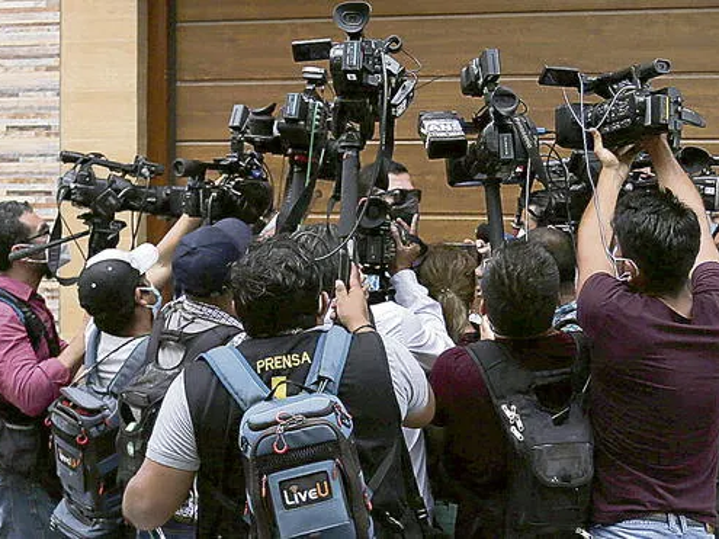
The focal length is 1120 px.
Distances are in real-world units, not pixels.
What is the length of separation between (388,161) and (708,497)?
1.52 metres

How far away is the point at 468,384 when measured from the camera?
288cm

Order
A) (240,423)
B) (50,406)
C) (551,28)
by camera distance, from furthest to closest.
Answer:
(551,28), (50,406), (240,423)

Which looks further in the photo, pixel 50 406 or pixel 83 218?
pixel 83 218

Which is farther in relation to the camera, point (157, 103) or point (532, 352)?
point (157, 103)

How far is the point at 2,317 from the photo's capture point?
3.95 metres

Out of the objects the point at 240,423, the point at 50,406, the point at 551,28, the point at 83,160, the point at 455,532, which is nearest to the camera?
the point at 240,423

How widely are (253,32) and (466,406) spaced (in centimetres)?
373

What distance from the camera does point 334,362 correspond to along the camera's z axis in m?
2.63

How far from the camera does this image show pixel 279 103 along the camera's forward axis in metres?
6.03

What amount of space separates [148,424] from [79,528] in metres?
0.61

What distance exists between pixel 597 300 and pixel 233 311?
118cm

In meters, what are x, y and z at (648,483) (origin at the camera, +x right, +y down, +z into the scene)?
(0.72, 0.53, 2.75)

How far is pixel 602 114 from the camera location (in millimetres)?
3079

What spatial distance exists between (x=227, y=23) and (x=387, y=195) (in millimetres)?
3009

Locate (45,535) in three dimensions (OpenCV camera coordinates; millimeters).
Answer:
(-1118, 948, 4016)

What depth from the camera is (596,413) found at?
9.33 ft

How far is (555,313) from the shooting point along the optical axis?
10.3ft

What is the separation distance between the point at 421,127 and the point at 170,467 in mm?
1264

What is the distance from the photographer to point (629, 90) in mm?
3024

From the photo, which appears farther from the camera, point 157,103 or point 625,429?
point 157,103

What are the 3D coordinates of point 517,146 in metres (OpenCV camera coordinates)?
(0.47, -0.36, 3.27)

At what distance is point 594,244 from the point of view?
9.74 feet
